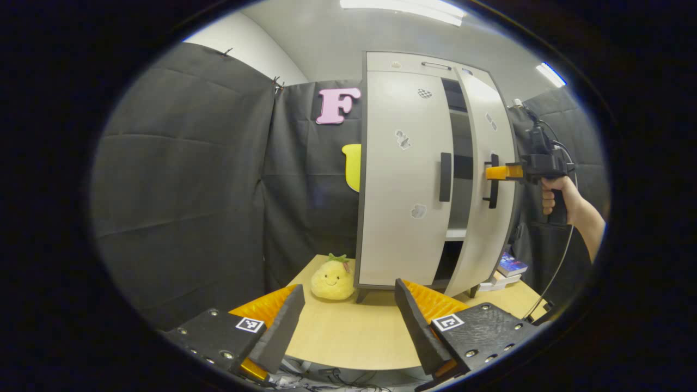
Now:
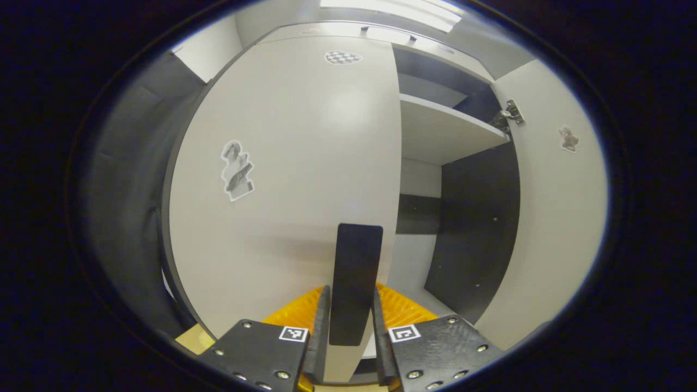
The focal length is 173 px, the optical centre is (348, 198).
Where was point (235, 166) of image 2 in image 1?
[402, 138]
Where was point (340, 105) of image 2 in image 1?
[431, 119]
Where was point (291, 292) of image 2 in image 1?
[423, 180]
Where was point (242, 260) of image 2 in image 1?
[406, 170]
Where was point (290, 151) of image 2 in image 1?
[420, 134]
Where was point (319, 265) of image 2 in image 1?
[432, 169]
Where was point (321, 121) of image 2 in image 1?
[427, 125]
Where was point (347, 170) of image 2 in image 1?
[437, 140]
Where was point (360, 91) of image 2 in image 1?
[436, 113]
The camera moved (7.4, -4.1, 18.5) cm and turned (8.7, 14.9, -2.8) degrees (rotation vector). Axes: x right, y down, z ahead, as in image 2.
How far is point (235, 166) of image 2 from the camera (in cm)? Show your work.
Match in image 1: (402, 138)
Lens distortion: too large to triangulate
Depth ≈ 7.1 cm
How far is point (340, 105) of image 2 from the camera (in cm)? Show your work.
Match in image 1: (431, 119)
Lens distortion: too large to triangulate
Depth ≈ 7.8 cm
